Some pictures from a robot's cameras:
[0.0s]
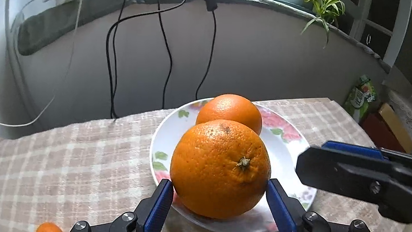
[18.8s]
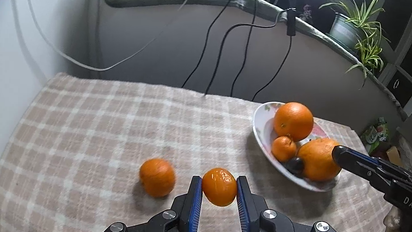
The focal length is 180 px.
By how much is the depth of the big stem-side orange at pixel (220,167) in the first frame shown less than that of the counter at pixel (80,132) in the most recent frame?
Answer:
3.1 in.
